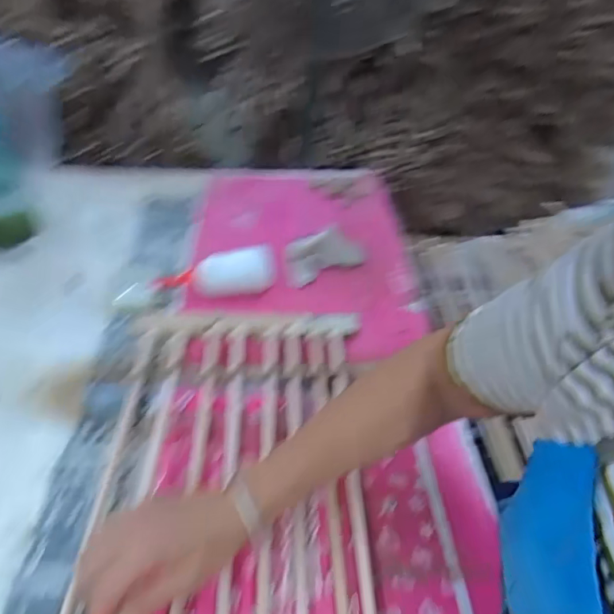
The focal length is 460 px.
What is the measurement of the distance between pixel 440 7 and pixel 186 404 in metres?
1.25

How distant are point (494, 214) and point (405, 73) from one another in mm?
617

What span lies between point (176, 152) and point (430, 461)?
5.461 ft

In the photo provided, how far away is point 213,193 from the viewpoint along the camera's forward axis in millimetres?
821

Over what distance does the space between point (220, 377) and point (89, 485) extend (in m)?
0.17

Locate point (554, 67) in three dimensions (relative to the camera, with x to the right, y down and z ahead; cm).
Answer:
(74.3, -72.1, 138.1)

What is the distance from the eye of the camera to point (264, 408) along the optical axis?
0.54 meters

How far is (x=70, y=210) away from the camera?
2.488 ft

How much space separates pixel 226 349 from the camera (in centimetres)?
57.6

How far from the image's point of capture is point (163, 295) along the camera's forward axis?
0.66m

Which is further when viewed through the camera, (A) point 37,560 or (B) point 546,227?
(B) point 546,227

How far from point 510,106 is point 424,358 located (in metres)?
1.31

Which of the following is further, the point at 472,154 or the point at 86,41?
the point at 472,154

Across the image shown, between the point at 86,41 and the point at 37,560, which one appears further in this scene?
the point at 86,41

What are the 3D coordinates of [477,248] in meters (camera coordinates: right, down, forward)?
(0.434, -0.150, 1.168)

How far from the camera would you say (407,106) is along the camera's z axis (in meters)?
1.41

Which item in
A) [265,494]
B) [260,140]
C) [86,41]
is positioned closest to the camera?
[265,494]

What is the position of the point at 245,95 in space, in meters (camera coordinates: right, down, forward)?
(-0.196, -0.677, 1.471)

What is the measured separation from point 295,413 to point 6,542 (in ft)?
0.98

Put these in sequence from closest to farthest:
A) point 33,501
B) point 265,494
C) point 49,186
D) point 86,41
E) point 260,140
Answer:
point 265,494 → point 33,501 → point 49,186 → point 86,41 → point 260,140

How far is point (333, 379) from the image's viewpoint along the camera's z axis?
21.59 inches

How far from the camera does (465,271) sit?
1.15m

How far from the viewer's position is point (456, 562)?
41.9 centimetres
